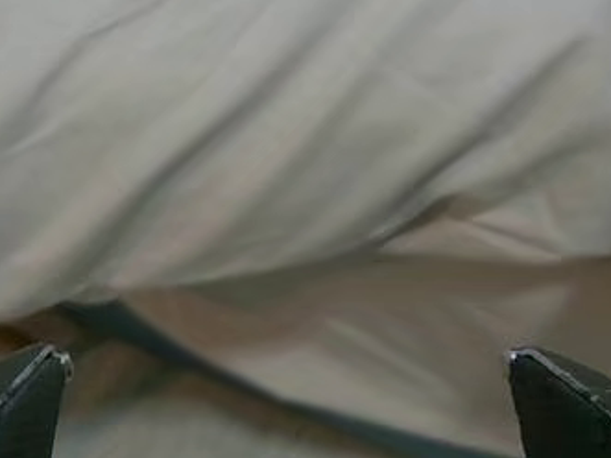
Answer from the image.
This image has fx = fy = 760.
depth from camera for the spot at (x=563, y=50)
(in cm)
Answer:
30.3 centimetres
Which one is deeper in the image, the spot at (x=56, y=385) or the spot at (x=357, y=120)?
Answer:
the spot at (x=357, y=120)
Tell me the distance from the viewpoint to the spot at (x=552, y=113). (in cm)
Answer:
31.3 centimetres
What is the depth value of the spot at (x=414, y=218)? (in cm)
Answer:
35.3 centimetres
What's the distance to the spot at (x=239, y=224) from the camera position? (in cm)
Answer:
32.2 centimetres
How far away from the viewer does the spot at (x=514, y=170) sit? (in cm)
Answer:
32.7 centimetres
